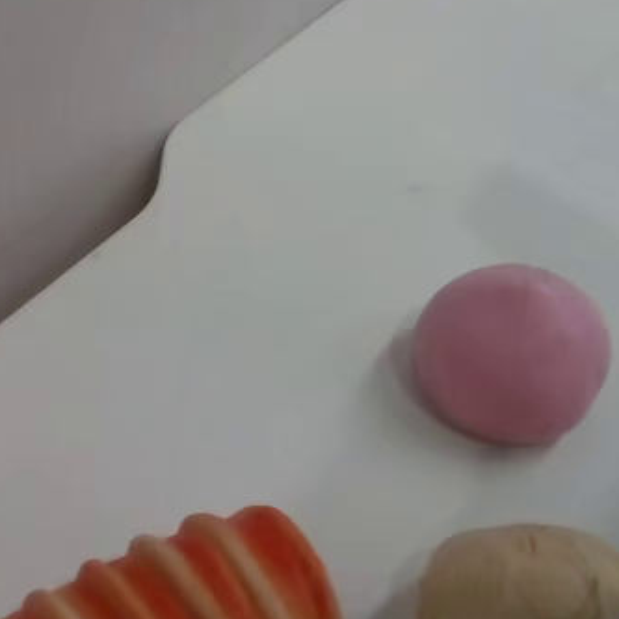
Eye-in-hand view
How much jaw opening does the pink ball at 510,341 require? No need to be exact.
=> Approximately 6 cm.
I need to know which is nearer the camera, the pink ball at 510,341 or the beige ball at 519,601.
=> The beige ball, by the look of it.
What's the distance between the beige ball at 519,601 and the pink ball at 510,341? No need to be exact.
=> That's roughly 9 cm.
